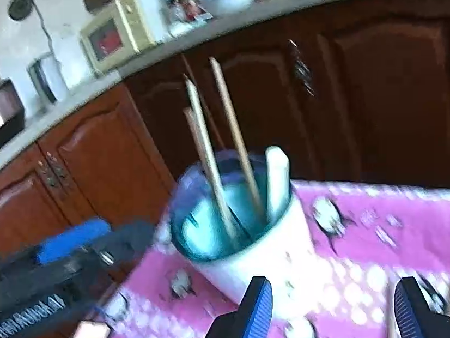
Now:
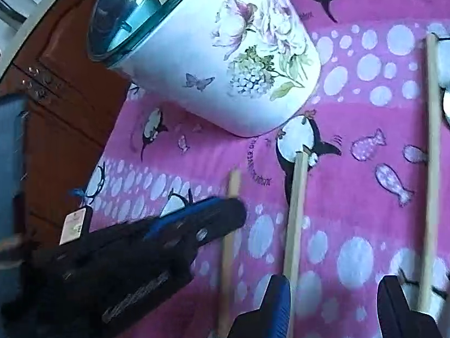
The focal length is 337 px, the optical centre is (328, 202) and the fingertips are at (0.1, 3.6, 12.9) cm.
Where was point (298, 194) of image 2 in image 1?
out of view
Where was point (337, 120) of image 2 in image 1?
[330, 328]
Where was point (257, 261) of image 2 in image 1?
out of view
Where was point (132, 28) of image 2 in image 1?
[203, 234]
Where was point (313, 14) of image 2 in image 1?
[321, 243]
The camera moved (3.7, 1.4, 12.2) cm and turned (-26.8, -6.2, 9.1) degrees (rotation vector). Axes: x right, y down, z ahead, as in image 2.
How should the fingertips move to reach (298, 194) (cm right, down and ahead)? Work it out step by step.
Match in image 1: out of view, so can't triangulate
Estimated depth ≈ 18.1 cm
Right of the camera = (x - centre x) · depth / focal length = (298 - 328) · 18.1 / 337 = -1.6 cm
Down from the camera = (y - centre y) · depth / focal length = (194 - 202) · 18.1 / 337 = -0.4 cm
Offset = (right, down, depth) - fingertips = (-1.6, -0.4, 18.1) - (0.1, 3.6, 12.9) = (-1.7, -4.0, 5.2) cm
If I closed now, would that point be between the fingertips? no
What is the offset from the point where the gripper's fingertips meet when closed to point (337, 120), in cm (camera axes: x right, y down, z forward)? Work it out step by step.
Match in image 1: (330, 328)
Lens distortion: too large to triangulate
Estimated depth ≈ 19.3 cm
Right of the camera = (x - centre x) · depth / focal length = (337 - 328) · 19.3 / 337 = 0.5 cm
Down from the camera = (y - centre y) · depth / focal length = (120 - 202) · 19.3 / 337 = -4.7 cm
Offset = (right, down, depth) - fingertips = (0.5, -4.7, 19.3) - (0.1, 3.6, 12.9) = (0.4, -8.3, 6.4) cm
If I closed now, would that point be between the fingertips? no
